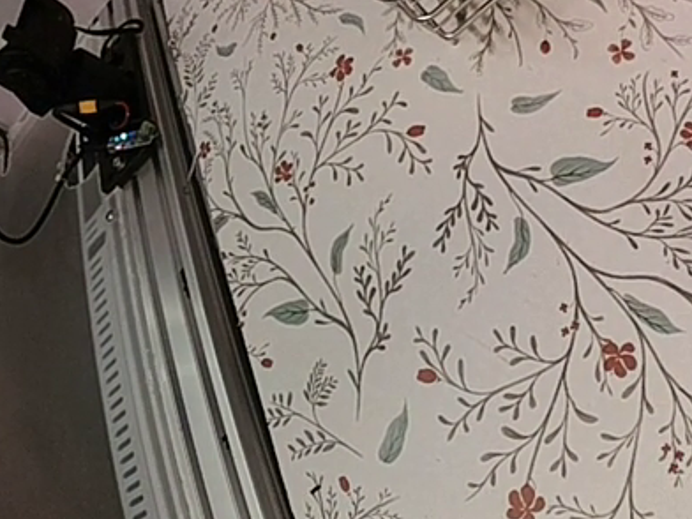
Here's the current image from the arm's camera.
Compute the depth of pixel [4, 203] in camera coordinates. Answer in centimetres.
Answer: Approx. 67.6cm
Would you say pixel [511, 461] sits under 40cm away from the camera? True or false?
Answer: True
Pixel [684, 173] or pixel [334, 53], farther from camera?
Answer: Pixel [334, 53]
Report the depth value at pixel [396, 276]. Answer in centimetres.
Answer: Approx. 30.8cm
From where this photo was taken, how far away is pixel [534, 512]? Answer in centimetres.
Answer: Approx. 23.2cm
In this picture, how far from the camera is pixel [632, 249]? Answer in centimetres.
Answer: Approx. 23.9cm
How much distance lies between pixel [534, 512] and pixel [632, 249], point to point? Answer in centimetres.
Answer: Approx. 11.8cm
